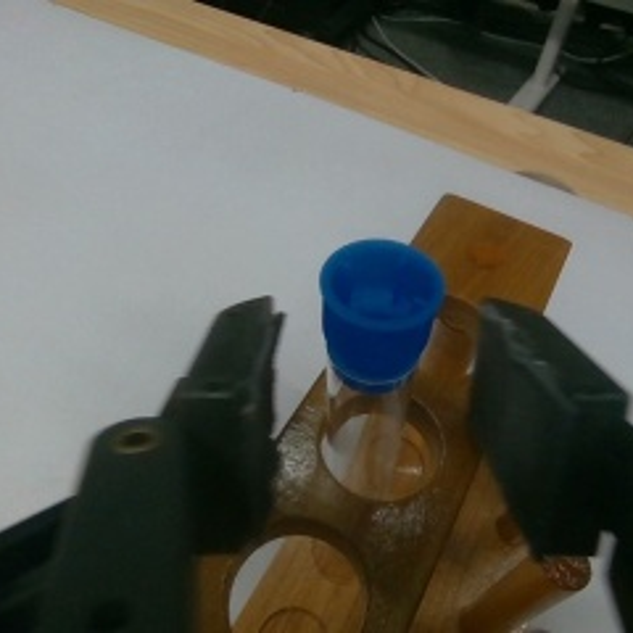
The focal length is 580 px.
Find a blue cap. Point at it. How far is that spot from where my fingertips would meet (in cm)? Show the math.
Where the fingertips would meet: at (363, 349), depth ≈ 11.2 cm
Blue cap: at (378, 278), depth ≈ 6.6 cm
Forward = object depth - fingertip depth = 6.6 - 11.2 = -4.6 cm
Right of the fingertips ≈ -0.2 cm
Down from the fingertips ≈ -1.1 cm
Distance = √(forward² + right² + down²) = √((-4.6)² + (-0.2)² + (-1.1)²) = 4.7 cm
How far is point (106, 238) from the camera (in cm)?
25.4
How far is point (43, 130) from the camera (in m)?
0.303
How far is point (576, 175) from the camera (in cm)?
33.4
